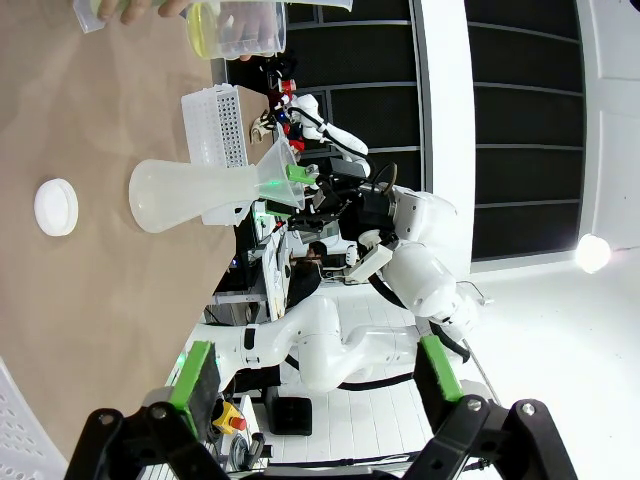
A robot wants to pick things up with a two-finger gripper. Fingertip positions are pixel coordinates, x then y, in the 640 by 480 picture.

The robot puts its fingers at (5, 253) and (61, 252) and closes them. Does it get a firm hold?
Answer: No

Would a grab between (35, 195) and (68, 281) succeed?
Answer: No

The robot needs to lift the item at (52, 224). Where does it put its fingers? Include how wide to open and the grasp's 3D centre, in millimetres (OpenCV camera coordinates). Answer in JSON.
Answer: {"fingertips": [[50, 169], [60, 247]], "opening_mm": 73, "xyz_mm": [-245, -35, 272]}

